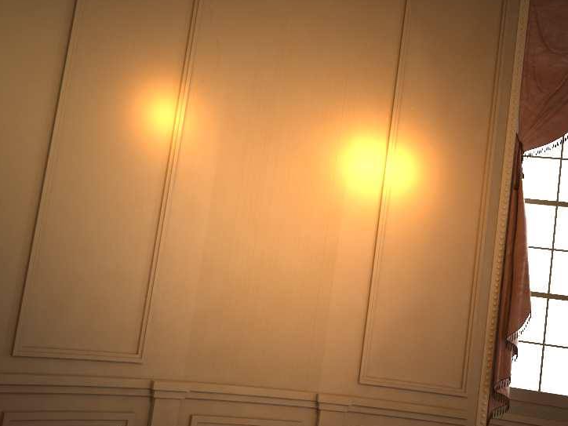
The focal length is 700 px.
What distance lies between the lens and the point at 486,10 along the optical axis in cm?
462

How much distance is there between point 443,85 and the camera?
14.9 feet

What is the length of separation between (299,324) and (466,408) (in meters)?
1.18

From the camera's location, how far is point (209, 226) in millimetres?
4016

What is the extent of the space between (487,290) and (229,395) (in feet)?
5.73

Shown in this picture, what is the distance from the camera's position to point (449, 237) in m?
4.42

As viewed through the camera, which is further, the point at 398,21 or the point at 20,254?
the point at 398,21

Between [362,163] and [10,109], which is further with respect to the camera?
[362,163]

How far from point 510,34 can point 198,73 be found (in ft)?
6.93

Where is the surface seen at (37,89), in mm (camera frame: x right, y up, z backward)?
(-1201, 599, -3438)

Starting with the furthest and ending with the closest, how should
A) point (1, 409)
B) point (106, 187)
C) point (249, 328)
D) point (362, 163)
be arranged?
point (362, 163) → point (249, 328) → point (106, 187) → point (1, 409)

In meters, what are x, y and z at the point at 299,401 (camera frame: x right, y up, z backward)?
(0.09, -1.12, -4.13)

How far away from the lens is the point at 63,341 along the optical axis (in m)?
3.53

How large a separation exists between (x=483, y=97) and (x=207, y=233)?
2028mm

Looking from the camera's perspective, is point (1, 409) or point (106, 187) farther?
point (106, 187)

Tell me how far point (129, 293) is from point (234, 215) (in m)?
0.77

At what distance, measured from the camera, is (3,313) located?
10.9 feet

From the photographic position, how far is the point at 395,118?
175 inches

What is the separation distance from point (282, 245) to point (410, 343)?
3.35ft

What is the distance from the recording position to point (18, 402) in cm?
338

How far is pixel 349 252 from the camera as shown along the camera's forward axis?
4322 mm

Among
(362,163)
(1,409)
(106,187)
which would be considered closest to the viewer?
(1,409)

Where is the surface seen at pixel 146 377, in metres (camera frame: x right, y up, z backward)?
(-0.75, -0.90, -3.79)
